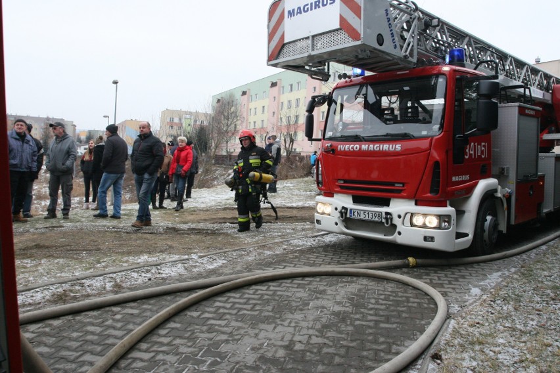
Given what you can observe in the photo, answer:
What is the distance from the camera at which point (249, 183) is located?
24.5 ft

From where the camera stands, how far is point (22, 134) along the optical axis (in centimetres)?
791

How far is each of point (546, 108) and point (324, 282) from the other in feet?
23.9

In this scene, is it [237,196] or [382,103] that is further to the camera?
[237,196]

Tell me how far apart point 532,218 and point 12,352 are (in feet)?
25.3

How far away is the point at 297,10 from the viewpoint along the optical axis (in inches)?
223

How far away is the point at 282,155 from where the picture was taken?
27.8 metres

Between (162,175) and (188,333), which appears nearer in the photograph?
(188,333)

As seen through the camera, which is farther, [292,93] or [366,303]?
[292,93]

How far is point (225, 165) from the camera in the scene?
138 feet

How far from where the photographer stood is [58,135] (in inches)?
336

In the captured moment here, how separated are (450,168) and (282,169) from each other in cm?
2008

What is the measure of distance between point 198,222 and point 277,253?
325 centimetres

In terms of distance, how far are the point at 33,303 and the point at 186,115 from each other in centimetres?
4175

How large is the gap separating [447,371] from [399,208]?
2.84 metres

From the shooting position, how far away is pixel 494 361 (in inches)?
112

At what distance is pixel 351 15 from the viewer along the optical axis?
5.03 m

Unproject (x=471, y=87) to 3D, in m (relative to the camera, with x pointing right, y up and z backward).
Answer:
(2.51, 1.31, -5.49)

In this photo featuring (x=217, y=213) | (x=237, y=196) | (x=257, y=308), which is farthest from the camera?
(x=217, y=213)

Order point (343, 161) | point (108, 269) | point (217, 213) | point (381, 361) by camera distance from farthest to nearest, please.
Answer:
point (217, 213) → point (343, 161) → point (108, 269) → point (381, 361)

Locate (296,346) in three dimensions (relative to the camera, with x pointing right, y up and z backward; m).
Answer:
(0.12, -1.19, -3.11)

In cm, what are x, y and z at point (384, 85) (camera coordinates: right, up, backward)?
(143, 139, -576)

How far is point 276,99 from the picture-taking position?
201ft
